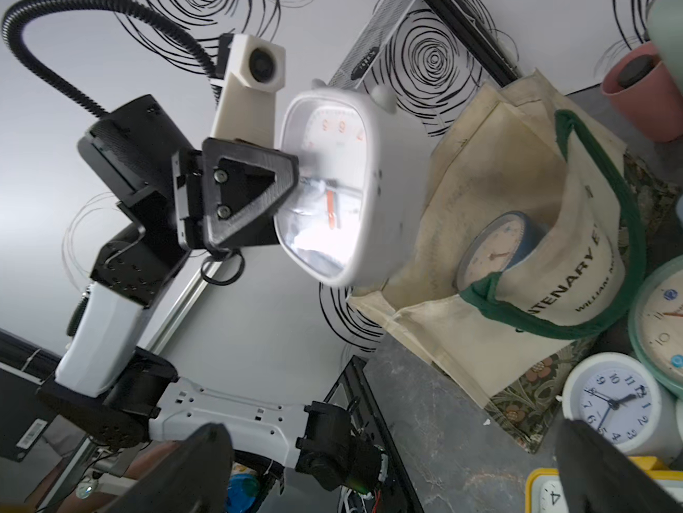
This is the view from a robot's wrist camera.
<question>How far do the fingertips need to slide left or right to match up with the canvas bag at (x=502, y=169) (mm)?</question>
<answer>right: 150 millimetres</answer>
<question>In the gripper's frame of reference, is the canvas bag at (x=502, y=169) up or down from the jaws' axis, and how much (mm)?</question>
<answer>down: 50 millimetres</answer>
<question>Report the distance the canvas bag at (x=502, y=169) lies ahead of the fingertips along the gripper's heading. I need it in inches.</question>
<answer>16.5 inches</answer>
